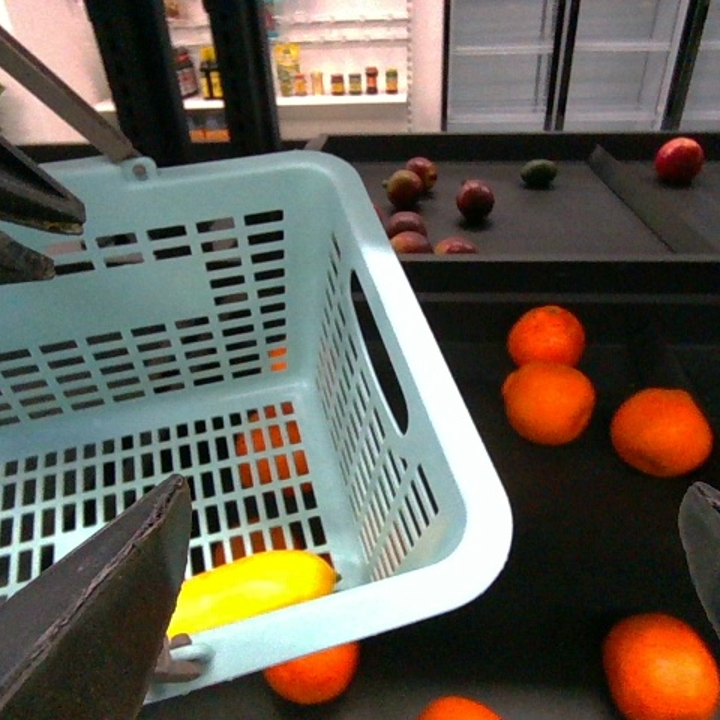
viewer distance to the basket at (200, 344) (cm): 42.7
end effector lateral offset to the basket (cm; positive means right): -14.2
